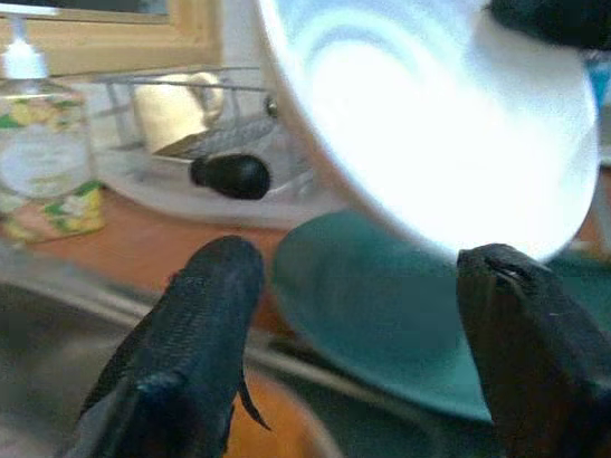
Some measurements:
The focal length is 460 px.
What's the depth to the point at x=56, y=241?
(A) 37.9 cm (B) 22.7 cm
A
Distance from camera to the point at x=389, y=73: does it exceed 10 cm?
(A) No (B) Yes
B
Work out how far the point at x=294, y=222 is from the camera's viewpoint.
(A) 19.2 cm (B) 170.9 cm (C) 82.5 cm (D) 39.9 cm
D
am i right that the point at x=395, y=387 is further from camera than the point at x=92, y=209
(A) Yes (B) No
B
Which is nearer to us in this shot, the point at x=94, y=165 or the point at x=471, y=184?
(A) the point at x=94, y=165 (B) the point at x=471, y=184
B
